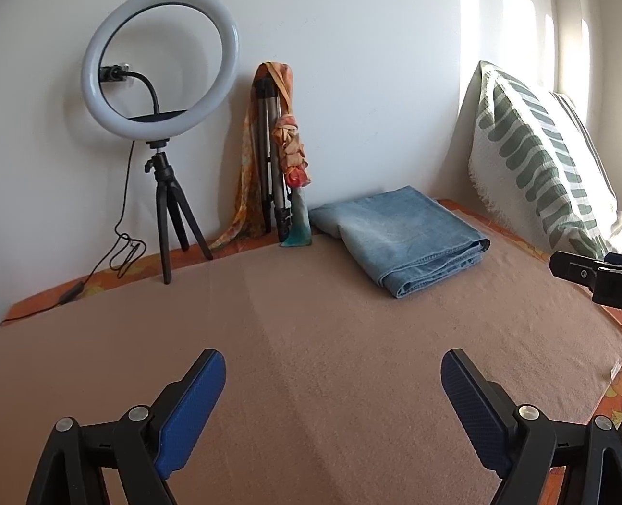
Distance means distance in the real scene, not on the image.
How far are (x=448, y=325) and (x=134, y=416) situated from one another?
0.34 m

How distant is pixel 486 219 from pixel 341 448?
2.006ft

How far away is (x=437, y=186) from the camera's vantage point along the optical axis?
0.69 m

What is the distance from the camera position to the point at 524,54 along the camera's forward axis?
1.889ft

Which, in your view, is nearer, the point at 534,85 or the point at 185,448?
the point at 185,448

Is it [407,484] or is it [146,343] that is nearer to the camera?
[407,484]

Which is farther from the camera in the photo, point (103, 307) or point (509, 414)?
point (103, 307)

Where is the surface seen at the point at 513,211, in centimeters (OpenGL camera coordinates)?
(46.1, 10.1, -56.5)

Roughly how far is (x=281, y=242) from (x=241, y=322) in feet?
0.63

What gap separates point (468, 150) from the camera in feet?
2.21

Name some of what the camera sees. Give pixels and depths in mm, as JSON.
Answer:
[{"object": "tan blanket", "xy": [339, 345], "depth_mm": 310}, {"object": "orange scarf", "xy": [291, 151], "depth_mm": 428}, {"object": "blue jeans", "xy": [402, 235], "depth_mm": 461}, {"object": "small tripod", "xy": [162, 174], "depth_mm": 386}]

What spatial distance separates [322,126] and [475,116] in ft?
1.40

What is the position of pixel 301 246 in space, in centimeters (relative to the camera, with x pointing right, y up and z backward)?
(-1.5, 1.0, -49.9)

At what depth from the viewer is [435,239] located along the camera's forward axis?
1.459 feet

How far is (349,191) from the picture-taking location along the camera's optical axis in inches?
23.78

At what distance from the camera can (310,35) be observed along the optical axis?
0.42 metres

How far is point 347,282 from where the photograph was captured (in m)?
0.41

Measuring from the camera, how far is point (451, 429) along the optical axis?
21.0 cm
